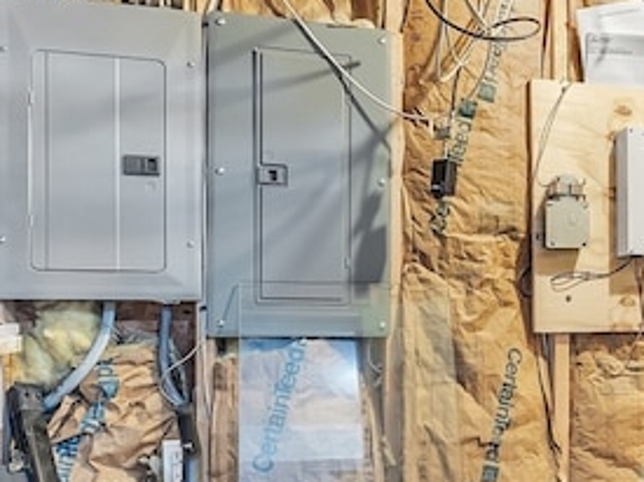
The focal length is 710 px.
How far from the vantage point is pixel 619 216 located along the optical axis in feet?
6.07

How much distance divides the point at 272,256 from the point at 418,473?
0.66 metres

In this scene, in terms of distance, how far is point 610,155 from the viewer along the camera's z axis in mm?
1893

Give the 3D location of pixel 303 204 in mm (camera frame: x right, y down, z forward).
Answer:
(-33, -82, 1821)

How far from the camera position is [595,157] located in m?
1.89

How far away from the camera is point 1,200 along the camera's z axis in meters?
1.77

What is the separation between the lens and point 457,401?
70.3 inches

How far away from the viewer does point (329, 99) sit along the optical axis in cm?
186

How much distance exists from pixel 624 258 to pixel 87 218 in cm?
134

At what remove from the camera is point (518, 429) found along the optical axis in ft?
5.86

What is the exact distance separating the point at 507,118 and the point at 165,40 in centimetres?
85

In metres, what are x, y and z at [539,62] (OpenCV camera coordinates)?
(0.61, -0.49, 1.96)

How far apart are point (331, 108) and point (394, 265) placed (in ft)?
1.36

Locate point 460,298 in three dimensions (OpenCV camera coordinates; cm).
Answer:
(36, 15, 184)

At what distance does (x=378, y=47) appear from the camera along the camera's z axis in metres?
1.89

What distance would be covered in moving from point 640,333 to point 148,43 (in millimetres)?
1440

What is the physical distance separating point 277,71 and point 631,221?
38.4 inches

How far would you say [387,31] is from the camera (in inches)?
75.2
